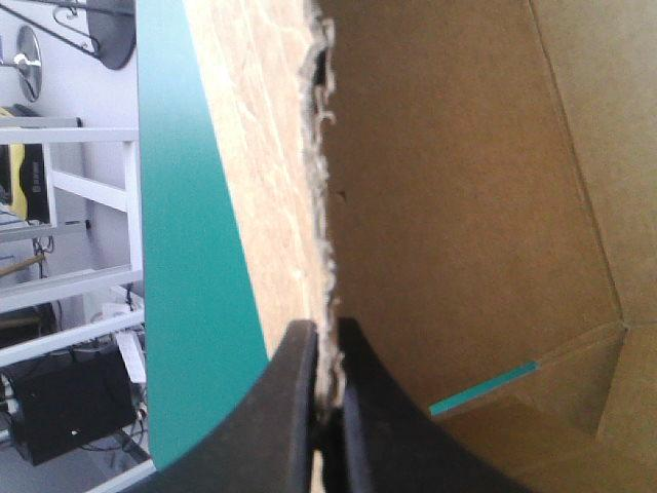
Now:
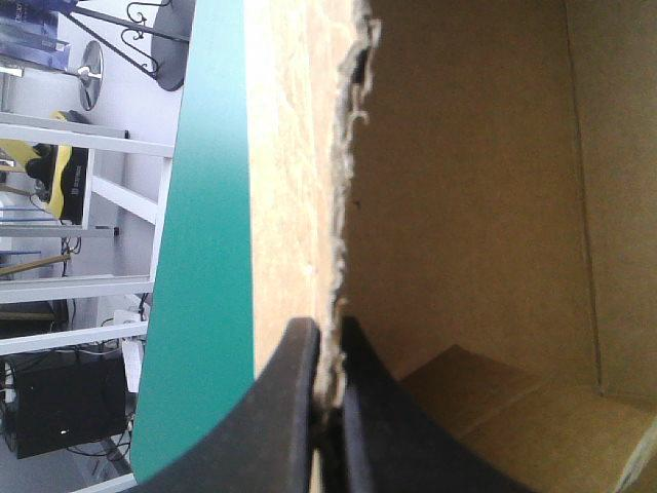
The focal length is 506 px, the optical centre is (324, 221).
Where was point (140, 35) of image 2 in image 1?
[73, 13]
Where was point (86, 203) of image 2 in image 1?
[51, 200]
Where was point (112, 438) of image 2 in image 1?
[124, 429]
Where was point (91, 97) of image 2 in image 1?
[34, 86]
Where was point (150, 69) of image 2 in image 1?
[91, 49]
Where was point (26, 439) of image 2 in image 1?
[38, 445]
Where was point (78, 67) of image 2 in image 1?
[13, 56]
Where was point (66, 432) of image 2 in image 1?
[76, 433]
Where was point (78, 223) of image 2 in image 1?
[47, 221]
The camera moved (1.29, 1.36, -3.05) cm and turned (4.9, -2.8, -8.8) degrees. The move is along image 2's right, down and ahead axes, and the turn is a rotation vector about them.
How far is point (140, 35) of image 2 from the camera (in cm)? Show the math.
Match in image 1: (73, 13)
Lens distortion: small
Without the rotation = (73, 13) rotated by (-4.9, 2.8, 8.8) degrees = (140, 34)
Disparity in y = 34 - 35 = -1 px, too small to triangulate
Estimated depth ≈ 239.8 cm
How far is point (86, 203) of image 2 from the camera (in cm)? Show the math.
Match in image 1: (51, 200)
Lens distortion: small
Without the rotation = (51, 200) rotated by (-4.9, 2.8, 8.8) degrees = (86, 205)
Disparity in y = 205 - 203 = 2 px, too small to triangulate
Estimated depth ≈ 258.8 cm
